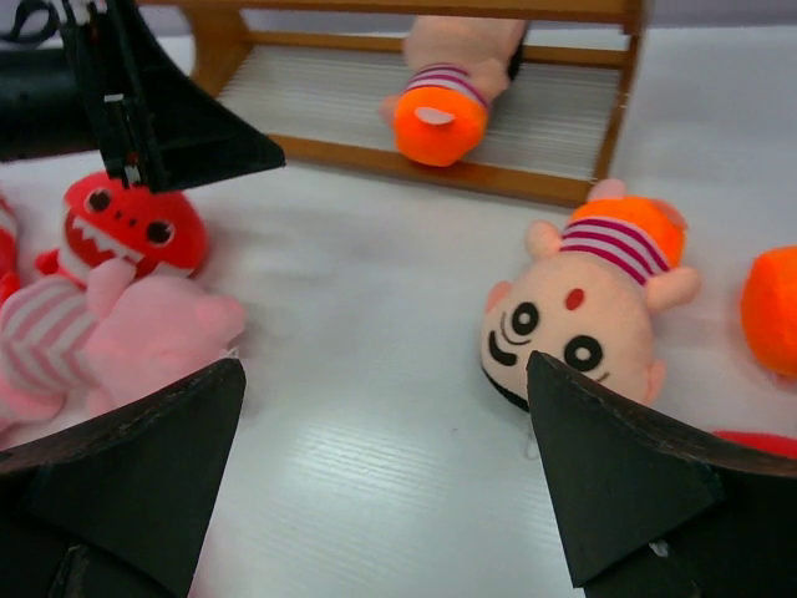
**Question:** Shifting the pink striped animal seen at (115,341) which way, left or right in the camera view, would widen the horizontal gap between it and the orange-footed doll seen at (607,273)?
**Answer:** left

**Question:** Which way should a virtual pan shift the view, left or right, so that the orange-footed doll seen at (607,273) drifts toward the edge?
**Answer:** left

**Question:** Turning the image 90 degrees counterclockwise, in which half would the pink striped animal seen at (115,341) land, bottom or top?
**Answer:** bottom

